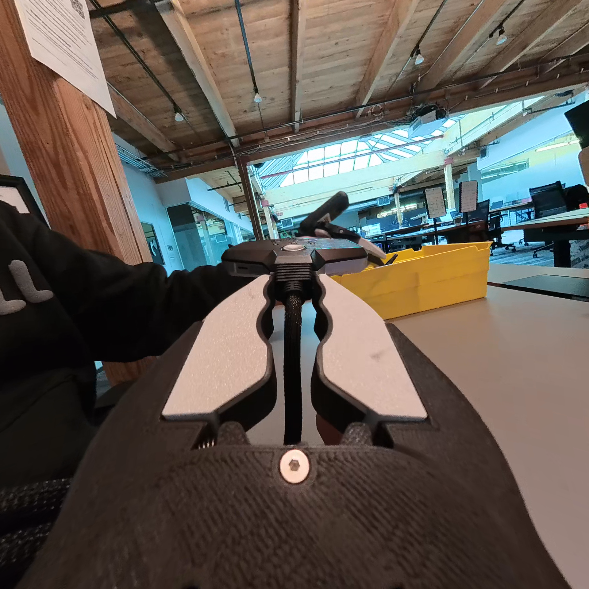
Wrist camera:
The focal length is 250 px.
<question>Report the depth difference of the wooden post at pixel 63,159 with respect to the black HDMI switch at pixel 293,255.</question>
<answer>Approximately 53.5 centimeters.</answer>
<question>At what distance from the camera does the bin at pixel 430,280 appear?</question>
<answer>Maybe 44.7 centimeters.</answer>
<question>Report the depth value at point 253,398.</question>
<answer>I'd estimate 6.9 centimeters.</answer>
